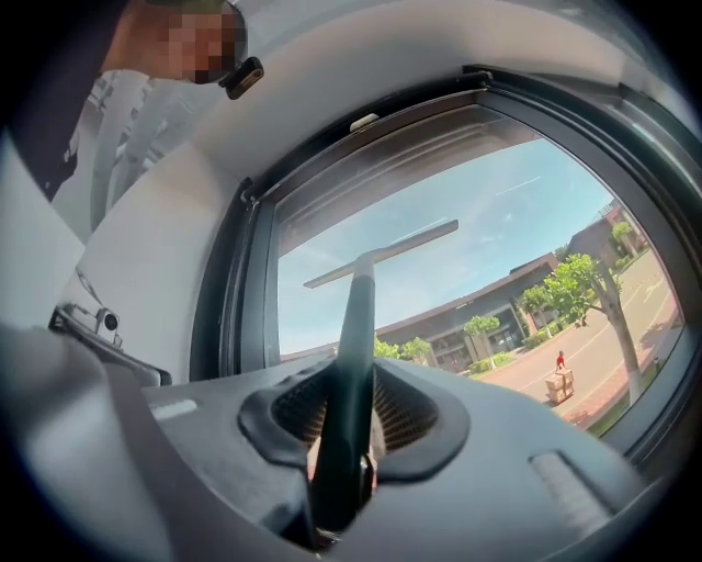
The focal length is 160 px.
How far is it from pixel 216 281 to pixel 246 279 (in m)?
0.064

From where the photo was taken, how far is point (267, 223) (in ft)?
1.427

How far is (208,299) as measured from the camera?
265mm

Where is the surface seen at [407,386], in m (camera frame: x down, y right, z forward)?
(0.050, 0.024, 0.068)

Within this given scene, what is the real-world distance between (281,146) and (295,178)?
132 mm

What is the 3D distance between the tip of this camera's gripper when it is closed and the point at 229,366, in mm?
252

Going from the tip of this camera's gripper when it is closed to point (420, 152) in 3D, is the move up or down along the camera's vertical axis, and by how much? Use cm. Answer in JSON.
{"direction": "up", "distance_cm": 41.4}

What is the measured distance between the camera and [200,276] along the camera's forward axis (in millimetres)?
285

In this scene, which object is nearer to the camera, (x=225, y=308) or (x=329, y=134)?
(x=225, y=308)

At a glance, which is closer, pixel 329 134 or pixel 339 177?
pixel 329 134

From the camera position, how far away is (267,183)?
407 mm

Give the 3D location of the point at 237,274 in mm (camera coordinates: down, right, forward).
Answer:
(-10, -238, 298)

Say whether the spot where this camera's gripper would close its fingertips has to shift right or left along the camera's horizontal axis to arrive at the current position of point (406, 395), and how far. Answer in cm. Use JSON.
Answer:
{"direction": "right", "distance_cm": 3.1}

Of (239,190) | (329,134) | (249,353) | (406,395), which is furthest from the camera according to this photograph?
(239,190)

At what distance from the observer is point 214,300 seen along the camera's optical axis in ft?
0.879

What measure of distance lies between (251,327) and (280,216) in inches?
14.97

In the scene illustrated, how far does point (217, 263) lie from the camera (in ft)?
0.998

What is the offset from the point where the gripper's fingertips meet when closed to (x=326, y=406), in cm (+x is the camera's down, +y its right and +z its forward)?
(2.1, -1.0, -2.3)

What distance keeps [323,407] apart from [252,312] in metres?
0.287

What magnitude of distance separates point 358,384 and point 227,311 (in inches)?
11.42

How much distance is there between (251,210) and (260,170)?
20.2 centimetres

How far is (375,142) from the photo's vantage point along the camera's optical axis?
0.403 meters

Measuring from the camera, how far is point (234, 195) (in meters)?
0.438

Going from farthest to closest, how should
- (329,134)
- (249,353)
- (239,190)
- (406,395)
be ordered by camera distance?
1. (239,190)
2. (329,134)
3. (249,353)
4. (406,395)

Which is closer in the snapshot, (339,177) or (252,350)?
(252,350)

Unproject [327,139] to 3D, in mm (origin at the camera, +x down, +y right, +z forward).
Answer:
(-347, -68, 340)

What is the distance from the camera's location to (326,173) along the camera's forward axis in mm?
459
